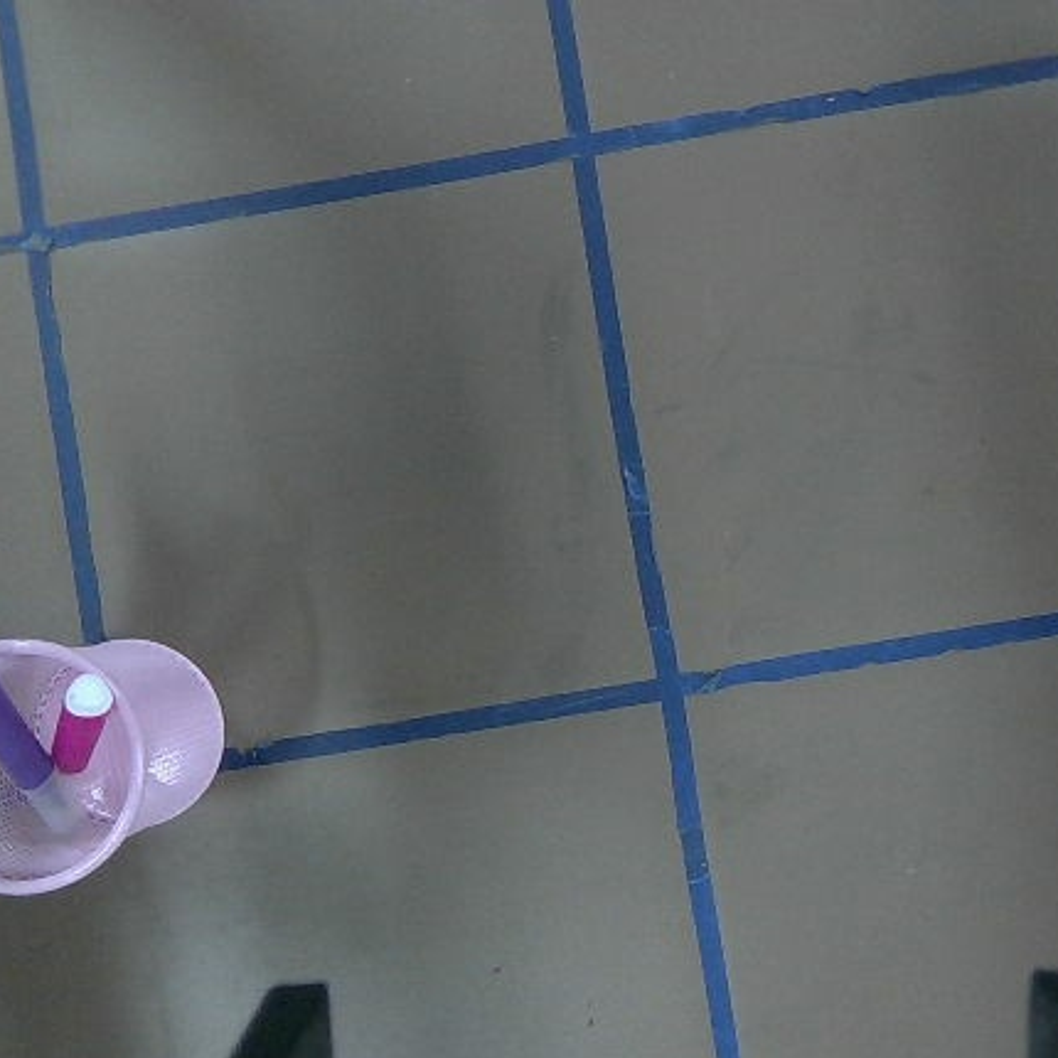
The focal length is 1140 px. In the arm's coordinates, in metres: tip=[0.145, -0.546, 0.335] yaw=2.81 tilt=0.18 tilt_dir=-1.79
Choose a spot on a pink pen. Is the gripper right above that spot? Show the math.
Pink pen: at (87, 700)
Where the gripper would land: (637, 775)
Gap right in the image: about -0.190 m
Gap up in the image: about 0.041 m
Image right, in the arm's axes = (cos(yaw), sin(yaw)) = (cos(2.81), sin(2.81)) = (-0.946, 0.326)
Image up, in the arm's axes = (-sin(yaw), cos(yaw)) = (-0.326, -0.946)
Move = gap right * image right + gap up * image up = -0.190 * (-0.946, 0.326) + 0.041 * (-0.326, -0.946) = (0.166, -0.101) m
Goal = tip + move = (0.145, -0.546) + (0.166, -0.101) = (0.311, -0.647) m
Distance to move = sqrt(0.166^2 + (-0.101)^2) = 0.194 m
Lined up (within 0.02 m)? 0.194 >= 0.02, so no
